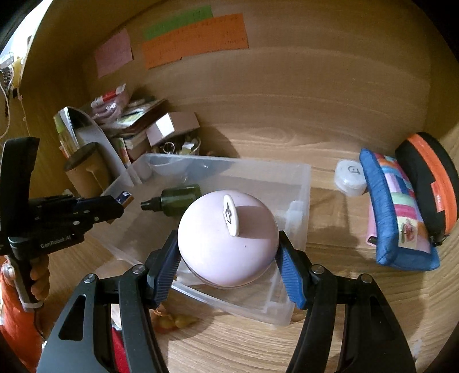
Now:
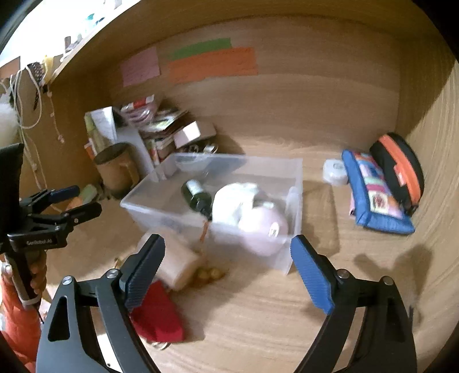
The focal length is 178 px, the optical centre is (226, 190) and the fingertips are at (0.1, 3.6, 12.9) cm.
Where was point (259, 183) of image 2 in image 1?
[251, 191]
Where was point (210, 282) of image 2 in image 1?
[175, 330]
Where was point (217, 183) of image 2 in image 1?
[200, 188]
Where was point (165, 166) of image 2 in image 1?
[138, 168]
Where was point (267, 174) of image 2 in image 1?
[263, 178]
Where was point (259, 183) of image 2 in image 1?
[252, 192]
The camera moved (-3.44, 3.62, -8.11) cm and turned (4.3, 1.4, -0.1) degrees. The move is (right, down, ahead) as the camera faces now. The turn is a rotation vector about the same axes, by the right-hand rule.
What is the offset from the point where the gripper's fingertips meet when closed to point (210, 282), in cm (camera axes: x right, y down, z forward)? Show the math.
Same point in image 1: (175, 330)
Lens distortion: too large to triangulate
Depth by eye ≈ 20.6 cm
Right of the camera ≈ -2.0 cm
Down from the camera ≈ 11.8 cm
From the fingertips = (right, down, depth) - fingertips = (-2.0, 11.8, 20.6) - (0.1, 3.6, 12.9) = (-2.1, 8.2, 7.7) cm
Would closing now pinch that exact spot? no
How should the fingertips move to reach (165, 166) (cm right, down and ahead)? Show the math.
Same point in image 1: (138, 168)
Lens distortion: too large to triangulate
Depth by eye ≈ 33.6 cm
Right of the camera ≈ -11.9 cm
Down from the camera ≈ -4.8 cm
From the fingertips = (right, down, depth) - fingertips = (-11.9, -4.8, 33.6) - (0.1, 3.6, 12.9) = (-12.0, -8.4, 20.7) cm
Would closing now pinch that exact spot? no
